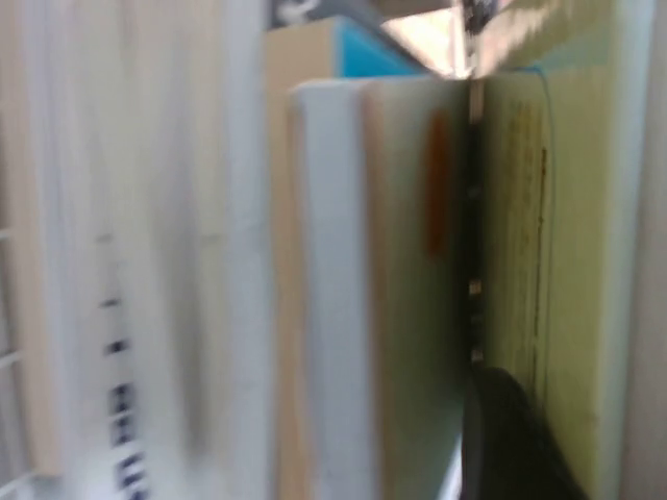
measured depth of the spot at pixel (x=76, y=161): 174 mm.
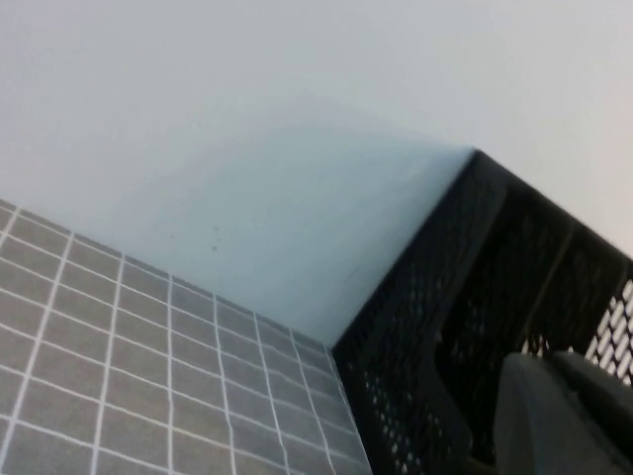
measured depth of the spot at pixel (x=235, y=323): 593 mm.
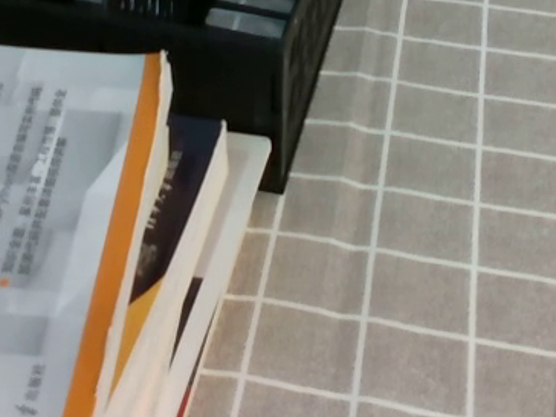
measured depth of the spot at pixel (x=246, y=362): 399 mm.
